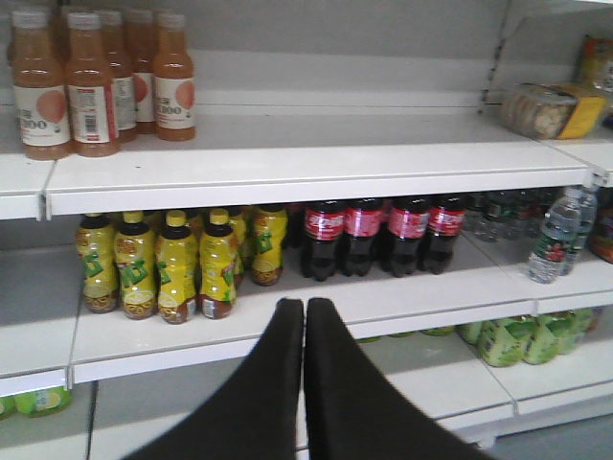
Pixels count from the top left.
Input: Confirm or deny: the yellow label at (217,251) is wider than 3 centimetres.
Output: Yes.
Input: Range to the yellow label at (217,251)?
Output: 78.3 centimetres.
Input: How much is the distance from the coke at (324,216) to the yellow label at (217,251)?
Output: 22.7 centimetres.
